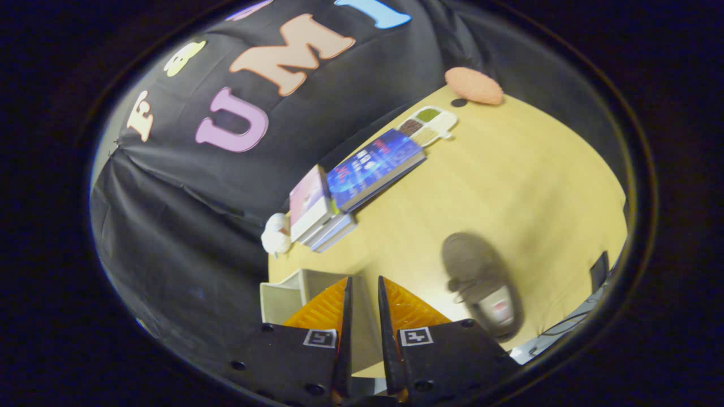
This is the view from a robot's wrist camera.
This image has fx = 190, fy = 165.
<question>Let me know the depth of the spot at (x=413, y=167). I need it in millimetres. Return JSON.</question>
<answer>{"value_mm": 428}</answer>
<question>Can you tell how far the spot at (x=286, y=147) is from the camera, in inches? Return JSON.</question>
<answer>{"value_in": 27.3}</answer>
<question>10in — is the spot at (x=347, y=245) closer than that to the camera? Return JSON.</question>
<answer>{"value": false}</answer>
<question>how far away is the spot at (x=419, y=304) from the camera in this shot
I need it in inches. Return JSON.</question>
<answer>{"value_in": 3.7}</answer>
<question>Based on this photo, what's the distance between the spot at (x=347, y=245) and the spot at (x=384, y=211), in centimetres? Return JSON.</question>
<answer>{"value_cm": 14.4}</answer>
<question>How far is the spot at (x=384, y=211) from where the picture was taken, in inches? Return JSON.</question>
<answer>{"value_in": 17.4}</answer>
